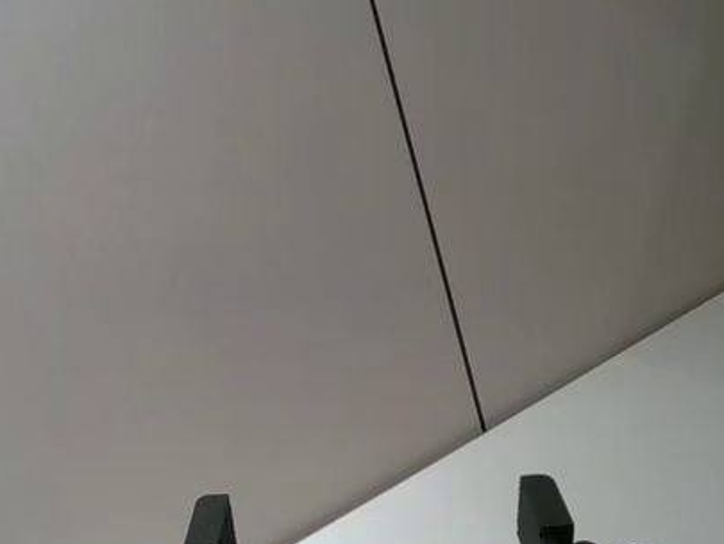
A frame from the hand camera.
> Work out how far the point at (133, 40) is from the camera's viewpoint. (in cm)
43.8 cm.
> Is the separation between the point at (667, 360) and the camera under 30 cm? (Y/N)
N.
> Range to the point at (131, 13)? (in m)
0.435 m.
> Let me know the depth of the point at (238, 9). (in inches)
18.3 in.
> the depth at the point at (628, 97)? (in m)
0.632 m.
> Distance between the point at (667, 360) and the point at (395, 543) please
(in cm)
30.2 cm.
